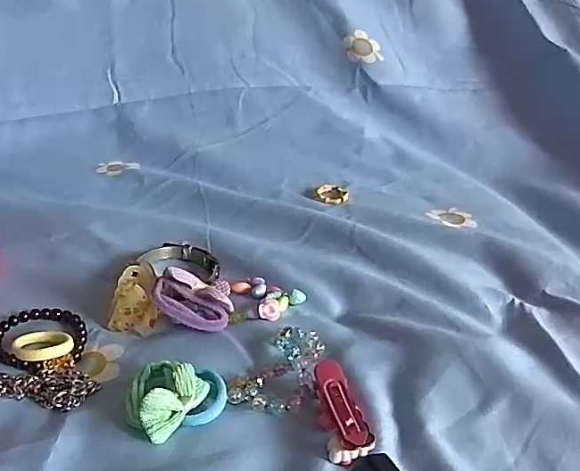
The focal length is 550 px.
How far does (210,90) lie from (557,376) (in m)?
0.496

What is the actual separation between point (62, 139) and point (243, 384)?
44.6 cm

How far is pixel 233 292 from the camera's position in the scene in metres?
0.357

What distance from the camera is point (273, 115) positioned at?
24.29 inches

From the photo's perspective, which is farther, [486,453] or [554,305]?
[554,305]

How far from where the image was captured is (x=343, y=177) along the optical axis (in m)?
0.542

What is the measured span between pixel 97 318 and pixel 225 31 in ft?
1.469

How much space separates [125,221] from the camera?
0.432 metres

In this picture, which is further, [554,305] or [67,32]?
[67,32]

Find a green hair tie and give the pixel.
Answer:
(166, 400)

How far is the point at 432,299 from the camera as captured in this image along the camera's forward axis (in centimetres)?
34.5

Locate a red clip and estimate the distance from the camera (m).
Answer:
(340, 409), 0.247 m

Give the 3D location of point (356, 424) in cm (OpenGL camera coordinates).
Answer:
(3.3, -8.3, -23.7)

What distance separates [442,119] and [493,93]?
0.098 m

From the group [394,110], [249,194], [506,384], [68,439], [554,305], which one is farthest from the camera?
[394,110]

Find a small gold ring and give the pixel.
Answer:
(331, 194)

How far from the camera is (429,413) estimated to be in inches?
9.90

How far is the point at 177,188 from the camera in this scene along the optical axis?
1.596 ft

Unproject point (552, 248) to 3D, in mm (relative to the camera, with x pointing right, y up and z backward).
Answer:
(218, -4, -414)

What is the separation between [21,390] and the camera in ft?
0.855
